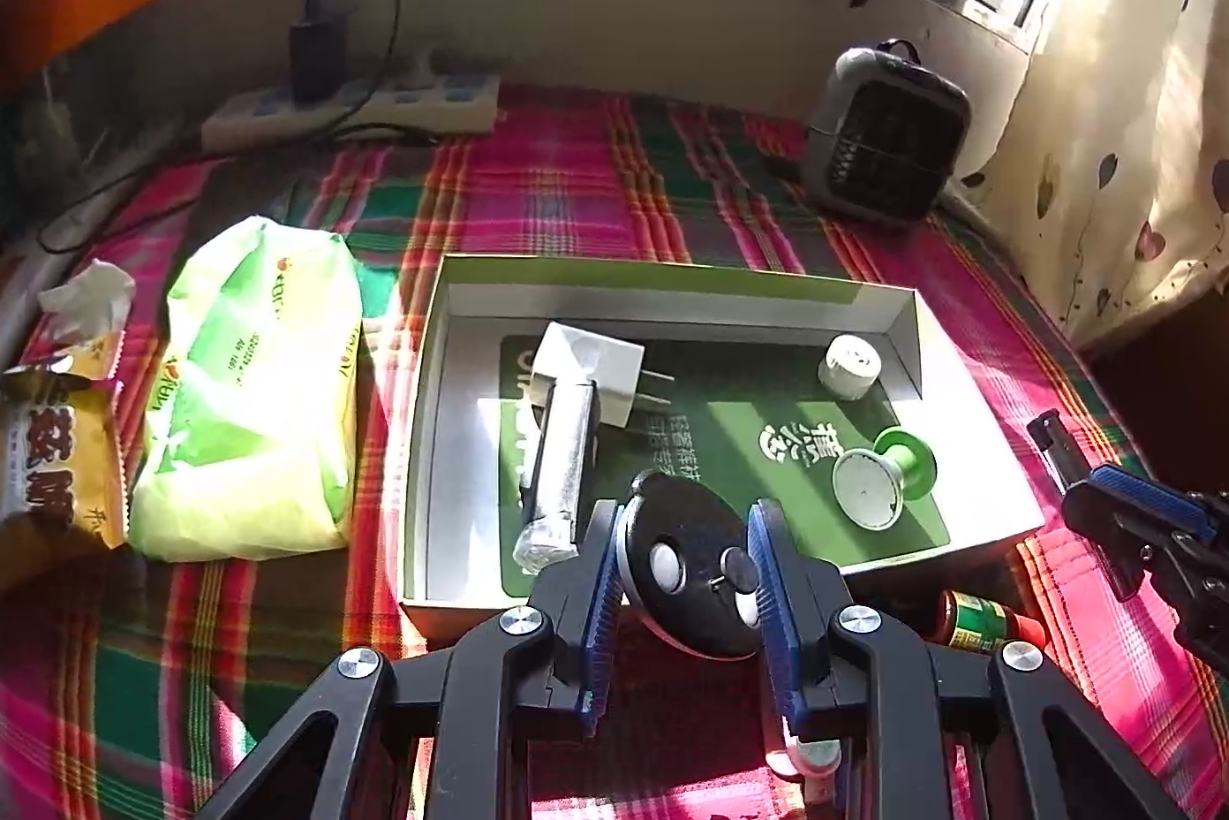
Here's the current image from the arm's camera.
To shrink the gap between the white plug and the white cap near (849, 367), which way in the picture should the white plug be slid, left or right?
right
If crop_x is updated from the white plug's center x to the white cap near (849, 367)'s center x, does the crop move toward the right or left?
right
